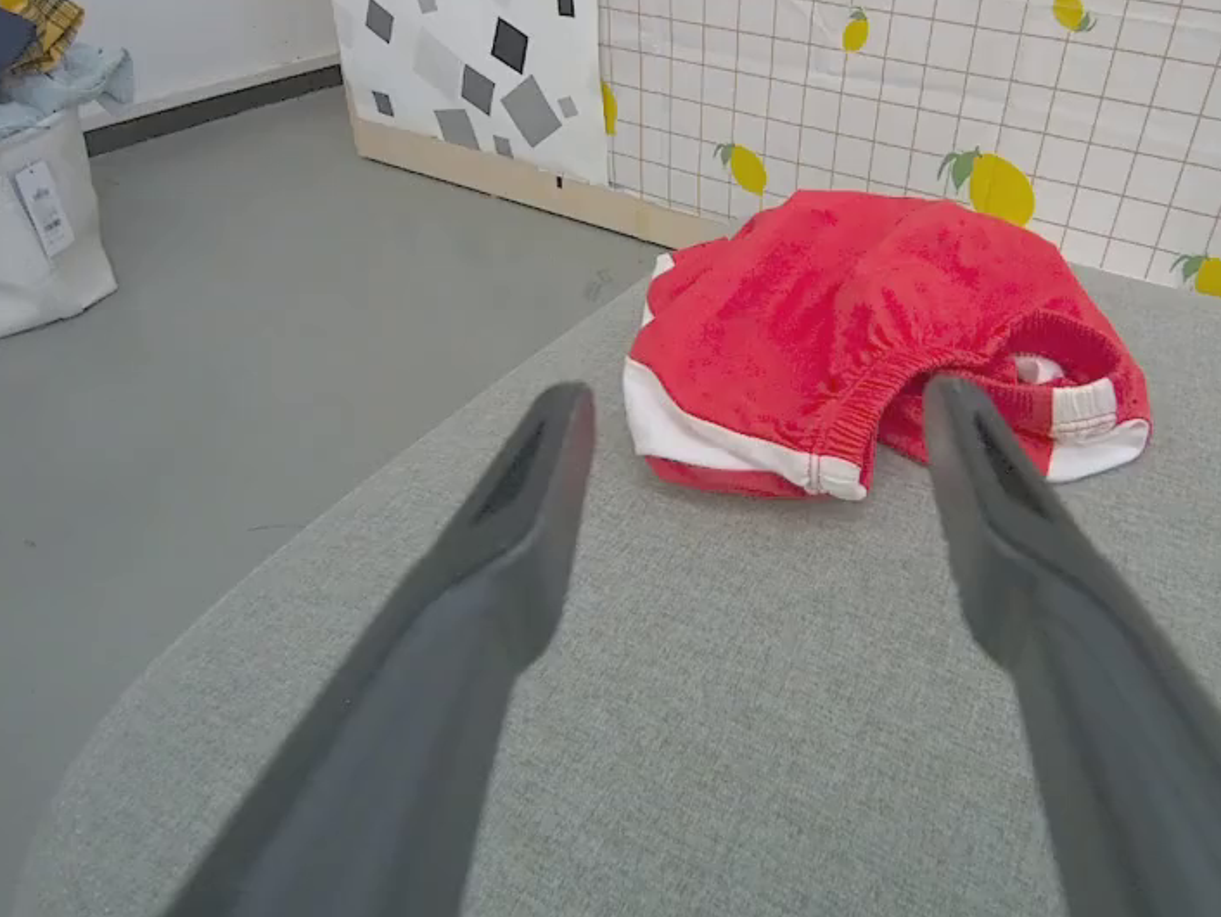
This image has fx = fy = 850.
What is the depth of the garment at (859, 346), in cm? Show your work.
True size ~ 19.0 cm
Edge pixels: (633, 346), (1125, 346)
Apparent size = 1125 - 633 = 492 px
Depth = focal length * true size / apparent size = 850 * 19.0 / 492 = 32.8 cm
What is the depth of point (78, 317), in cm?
110.3
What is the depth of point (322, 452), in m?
0.905
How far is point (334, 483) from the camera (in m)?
0.859
